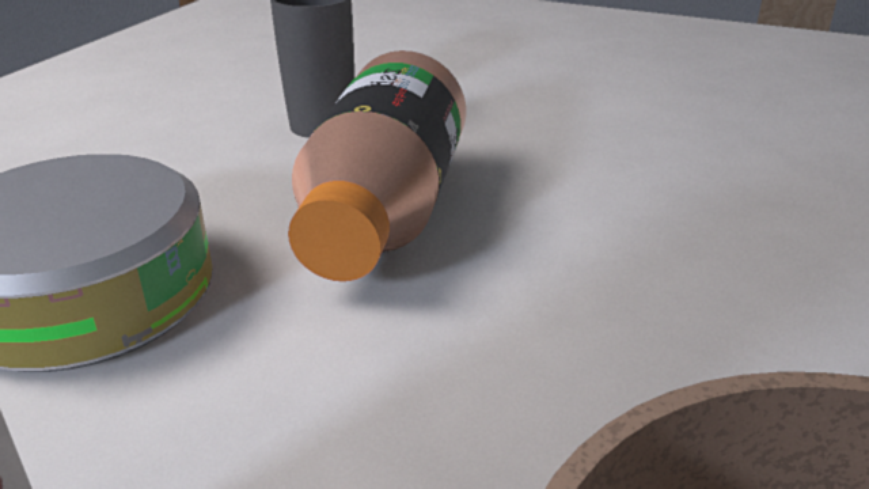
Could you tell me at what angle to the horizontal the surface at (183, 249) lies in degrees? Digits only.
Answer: 90
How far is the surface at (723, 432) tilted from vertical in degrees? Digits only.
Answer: 1
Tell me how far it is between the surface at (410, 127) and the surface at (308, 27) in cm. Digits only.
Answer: 10
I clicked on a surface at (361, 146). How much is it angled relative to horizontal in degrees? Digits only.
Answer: 31
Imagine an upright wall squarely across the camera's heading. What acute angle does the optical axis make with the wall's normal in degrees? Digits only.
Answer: 32
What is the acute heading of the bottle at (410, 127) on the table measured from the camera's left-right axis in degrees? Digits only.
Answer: 79
